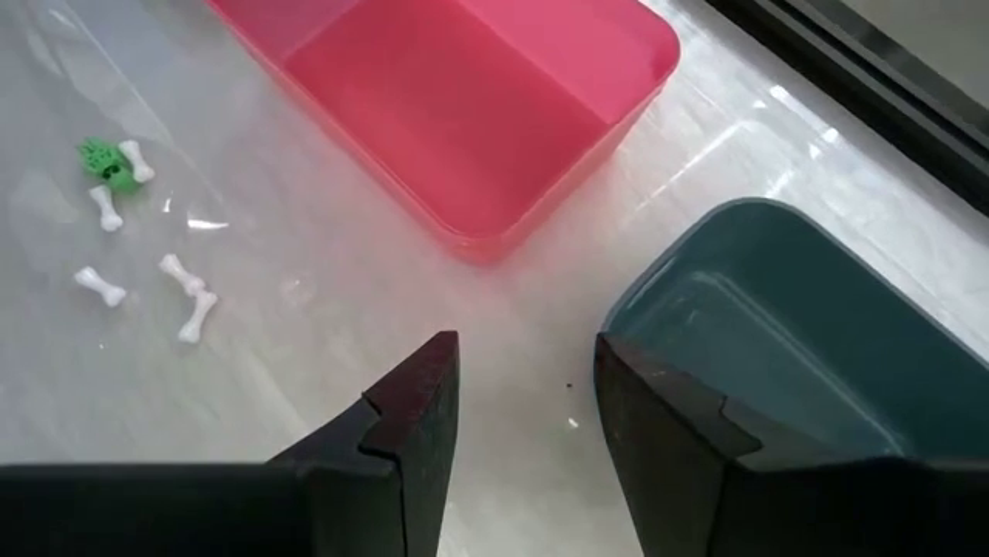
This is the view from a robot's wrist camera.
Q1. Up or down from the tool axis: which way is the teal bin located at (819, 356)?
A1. down

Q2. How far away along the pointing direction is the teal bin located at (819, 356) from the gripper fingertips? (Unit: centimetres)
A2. 10.1 cm

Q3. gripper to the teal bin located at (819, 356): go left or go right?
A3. right

